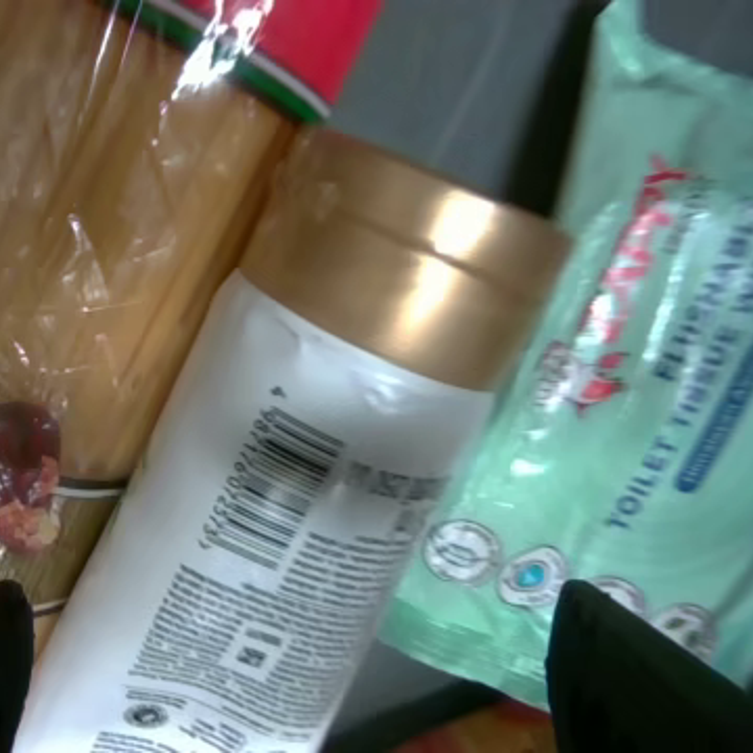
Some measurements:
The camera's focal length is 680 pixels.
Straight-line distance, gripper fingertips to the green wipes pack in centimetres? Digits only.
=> 9.2
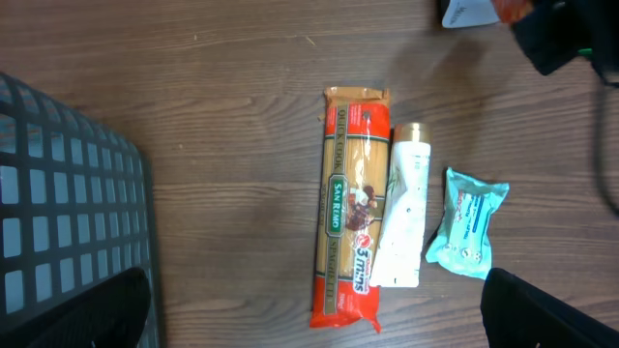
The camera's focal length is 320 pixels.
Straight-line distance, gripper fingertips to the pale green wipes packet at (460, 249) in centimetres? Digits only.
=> 36.1
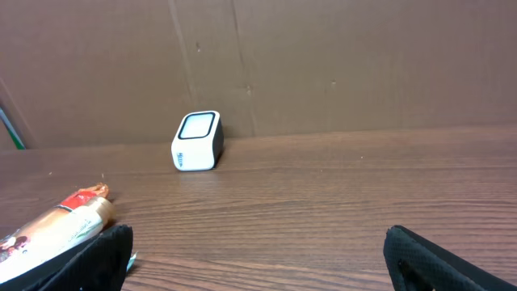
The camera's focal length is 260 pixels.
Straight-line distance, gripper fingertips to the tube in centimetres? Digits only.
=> 38.2
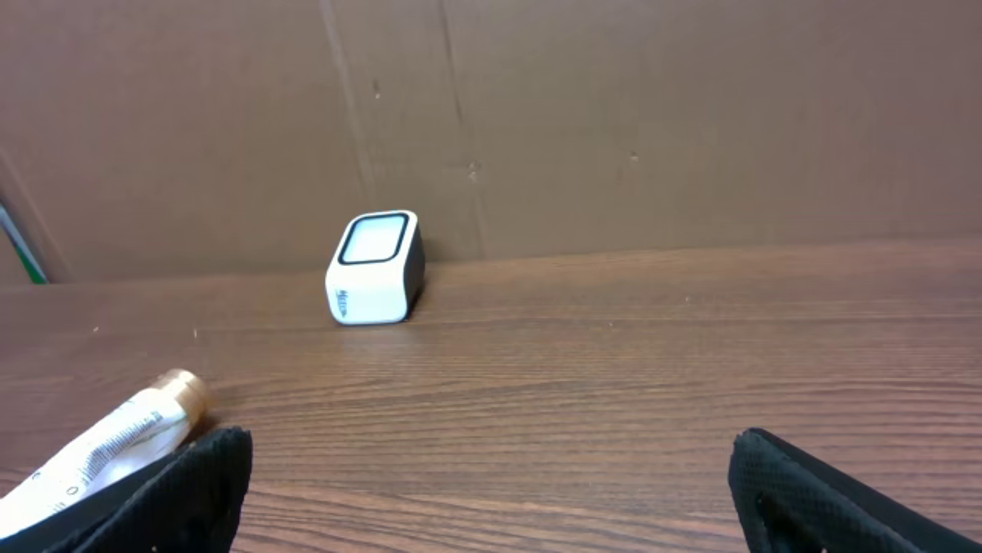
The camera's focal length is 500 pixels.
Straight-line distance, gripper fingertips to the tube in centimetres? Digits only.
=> 37.9
